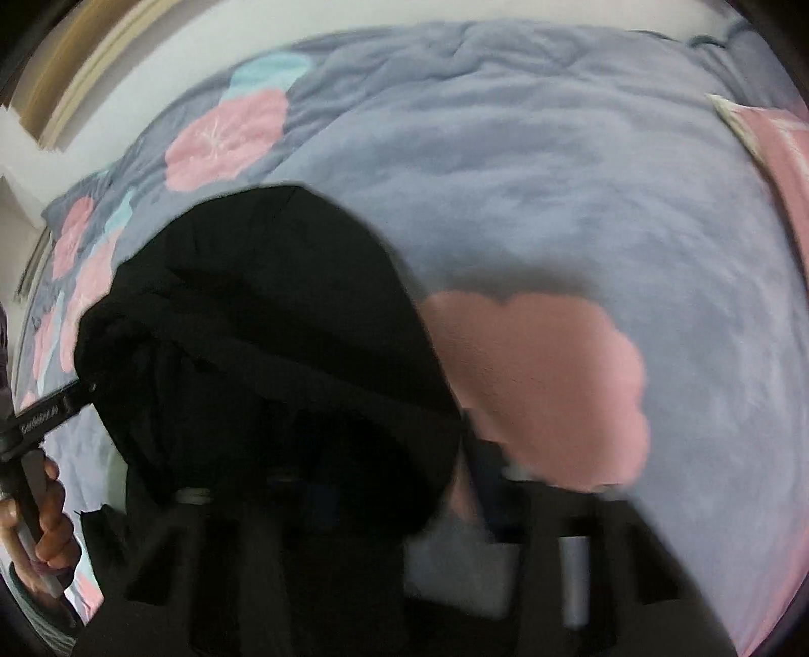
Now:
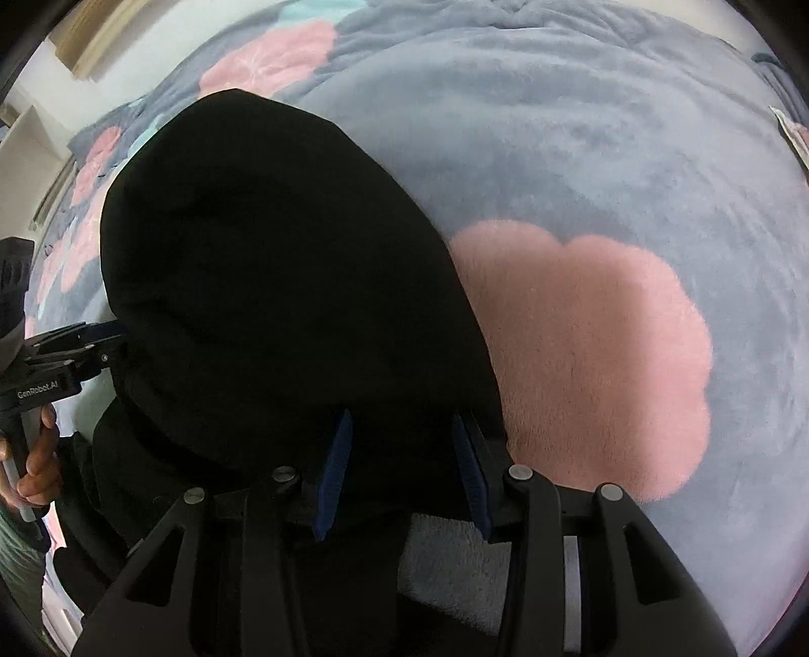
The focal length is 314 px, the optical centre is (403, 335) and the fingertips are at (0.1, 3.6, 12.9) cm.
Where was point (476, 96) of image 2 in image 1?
[419, 168]
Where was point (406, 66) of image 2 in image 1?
[355, 143]
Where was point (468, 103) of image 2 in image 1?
[413, 179]
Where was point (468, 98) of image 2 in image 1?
[413, 173]
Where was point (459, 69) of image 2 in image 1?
[403, 142]
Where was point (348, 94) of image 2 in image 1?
[307, 176]
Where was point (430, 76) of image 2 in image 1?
[377, 151]
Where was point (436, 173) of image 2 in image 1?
[392, 253]
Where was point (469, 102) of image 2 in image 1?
[414, 177]
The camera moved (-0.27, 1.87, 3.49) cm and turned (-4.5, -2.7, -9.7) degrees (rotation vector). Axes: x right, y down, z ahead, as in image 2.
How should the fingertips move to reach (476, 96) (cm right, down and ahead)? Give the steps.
In image 1: (419, 168)
Lens distortion: too large to triangulate
Depth ≈ 13.5 cm
Right of the camera ≈ 4.1 cm
Down from the camera ≈ -13.5 cm
Offset = (right, down, depth) − fingertips = (4.1, -13.5, 13.5) − (0.1, 3.6, 12.9) = (4.0, -17.1, 0.6) cm
Between the fingers? no
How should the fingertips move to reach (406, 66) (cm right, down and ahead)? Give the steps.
In image 1: (355, 143)
Lens distortion: too large to triangulate
Depth ≈ 14.8 cm
Right of the camera ≈ 0.2 cm
Down from the camera ≈ -17.5 cm
Offset = (right, down, depth) − fingertips = (0.2, -17.5, 14.8) − (0.1, 3.6, 12.9) = (0.1, -21.1, 1.9) cm
Between the fingers? no
